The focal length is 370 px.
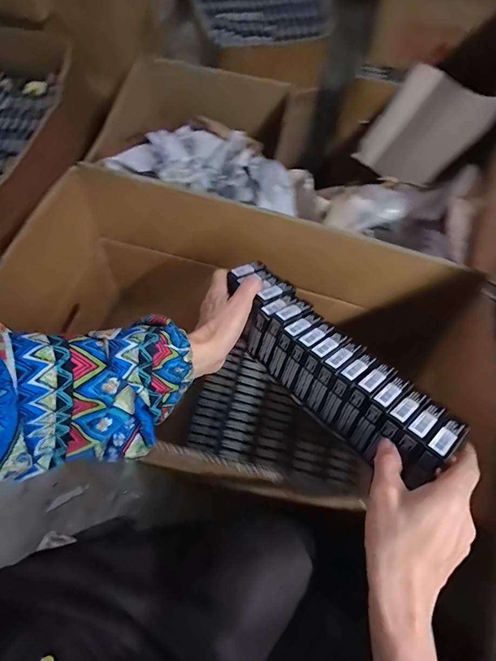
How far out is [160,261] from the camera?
0.759 m

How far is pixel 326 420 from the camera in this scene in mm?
385

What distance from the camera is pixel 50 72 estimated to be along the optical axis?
997 millimetres

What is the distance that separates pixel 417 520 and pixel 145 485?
899mm

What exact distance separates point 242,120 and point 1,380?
95.2cm

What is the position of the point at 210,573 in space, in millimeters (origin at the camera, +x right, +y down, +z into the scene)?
(-47, 310, 470)

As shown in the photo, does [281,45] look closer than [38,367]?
No

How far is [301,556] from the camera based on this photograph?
47.9cm

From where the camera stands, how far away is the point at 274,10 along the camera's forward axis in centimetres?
103.0

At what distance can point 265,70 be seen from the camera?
1035mm

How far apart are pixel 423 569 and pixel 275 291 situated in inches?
11.12

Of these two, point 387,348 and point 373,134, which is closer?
point 387,348

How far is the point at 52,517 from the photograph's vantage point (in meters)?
0.960

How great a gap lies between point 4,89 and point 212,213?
0.880m

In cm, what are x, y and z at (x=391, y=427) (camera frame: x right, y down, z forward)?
(12.6, 8.5, 32.4)

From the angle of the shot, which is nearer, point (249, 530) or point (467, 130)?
point (249, 530)

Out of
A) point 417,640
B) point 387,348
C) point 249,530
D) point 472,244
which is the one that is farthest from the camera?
point 387,348

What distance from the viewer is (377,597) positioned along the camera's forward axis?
0.235m

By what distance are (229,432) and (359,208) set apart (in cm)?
53.0

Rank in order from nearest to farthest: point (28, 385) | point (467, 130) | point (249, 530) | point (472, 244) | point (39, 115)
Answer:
point (28, 385) < point (249, 530) < point (472, 244) < point (467, 130) < point (39, 115)

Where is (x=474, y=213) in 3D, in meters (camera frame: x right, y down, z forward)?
(0.417, -0.216, 0.679)

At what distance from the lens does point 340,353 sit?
0.366m

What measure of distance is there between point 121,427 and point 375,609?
244mm
